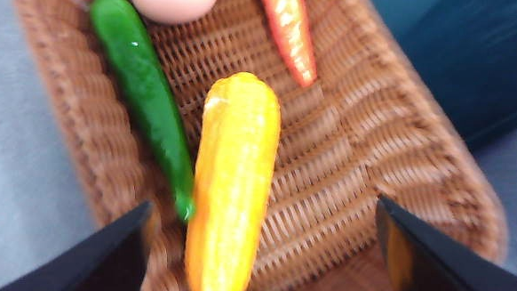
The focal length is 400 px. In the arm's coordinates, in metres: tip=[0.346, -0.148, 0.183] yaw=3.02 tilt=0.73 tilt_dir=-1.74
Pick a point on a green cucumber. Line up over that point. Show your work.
Green cucumber: at (144, 85)
Where the gripper would land: (260, 239)
Offset right in the image ≈ -0.074 m
Offset up in the image ≈ 0.094 m
Image right, in the arm's axes = (cos(yaw), sin(yaw)) = (cos(3.02), sin(3.02)) = (-0.993, 0.121)
Image up, in the arm's axes = (-sin(yaw), cos(yaw)) = (-0.121, -0.993)
Move = offset right × image right + offset up × image up = -0.074 × (-0.993, 0.121) + 0.094 × (-0.121, -0.993) = (0.062, -0.102) m
Target = tip + move = (0.346, -0.148) + (0.062, -0.102) = (0.408, -0.250) m
Length of the move = √(0.062² + (-0.102)²) = 0.119 m
Lined up already (within 0.02 m)? 0.119 ≥ 0.02, so no
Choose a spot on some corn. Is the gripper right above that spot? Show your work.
Corn: at (233, 189)
Where the gripper would land: (260, 239)
Offset right in the image ≈ -0.016 m
Offset up in the image ≈ 0.024 m
Image right, in the arm's axes = (cos(yaw), sin(yaw)) = (cos(3.02), sin(3.02)) = (-0.993, 0.121)
Image up, in the arm's axes = (-sin(yaw), cos(yaw)) = (-0.121, -0.993)
Move = offset right × image right + offset up × image up = -0.016 × (-0.993, 0.121) + 0.024 × (-0.121, -0.993) = (0.013, -0.026) m
Target = tip + move = (0.346, -0.148) + (0.013, -0.026) = (0.359, -0.174) m
Length of the move = √(0.013² + (-0.026)²) = 0.029 m
Lined up (within 0.02 m)? 0.029 ≥ 0.02, so no
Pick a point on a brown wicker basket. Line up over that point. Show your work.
Brown wicker basket: at (402, 131)
Where the gripper would land: (260, 239)
Offset right in the image ≈ 0.089 m
Offset up in the image ≈ 0.063 m
Image right, in the arm's axes = (cos(yaw), sin(yaw)) = (cos(3.02), sin(3.02)) = (-0.993, 0.121)
Image up, in the arm's axes = (-sin(yaw), cos(yaw)) = (-0.121, -0.993)
Move = offset right × image right + offset up × image up = 0.089 × (-0.993, 0.121) + 0.063 × (-0.121, -0.993) = (-0.096, -0.052) m
Target = tip + move = (0.346, -0.148) + (-0.096, -0.052) = (0.250, -0.200) m
Length of the move = √((-0.096)² + (-0.052)²) = 0.109 m
Lined up already (within 0.02 m)? 0.109 ≥ 0.02, so no
